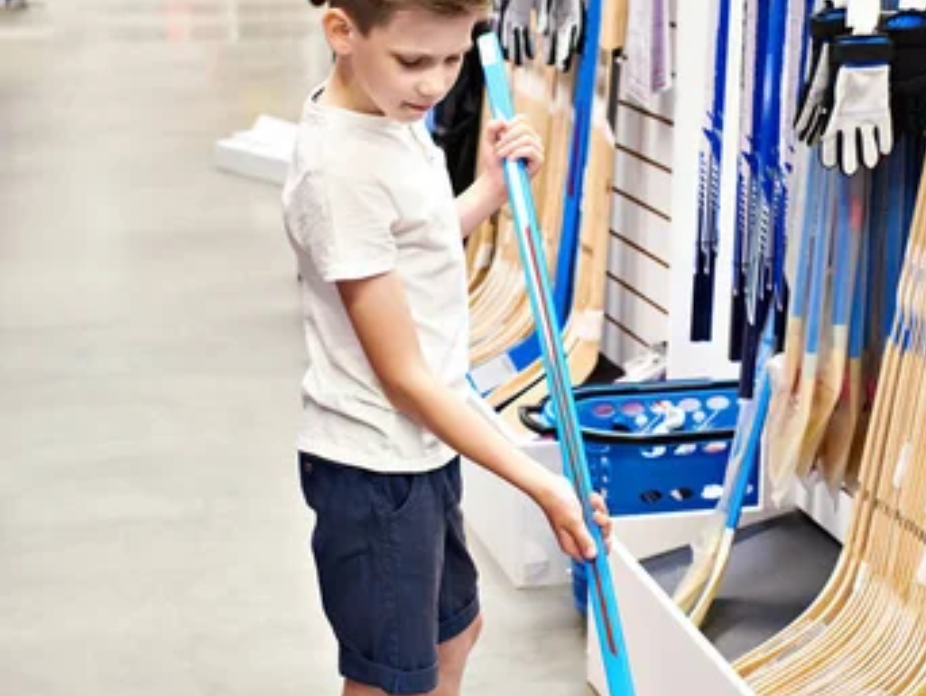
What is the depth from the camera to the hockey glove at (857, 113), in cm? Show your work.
Edge pixels: (848, 34), (853, 175)
True size parallel to the image plane ≈ 20.4 cm
Size in the image = √((853 - 848)² + (175 - 34)²) = 141 px
Focal length ≈ 1980 px
Distance from the camera = focal length × true size / size in the image = 1980 × 20.4 / 141 = 286.5 cm
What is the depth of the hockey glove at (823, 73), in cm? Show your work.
Edge pixels: (832, 4), (805, 145)
True size parallel to the image plane ≈ 20.9 cm
Size in the image = √((832 - 805)² + (145 - 4)²) = 144 px
Distance from the camera = focal length × true size / size in the image = 1980 × 20.9 / 144 = 287.4 cm
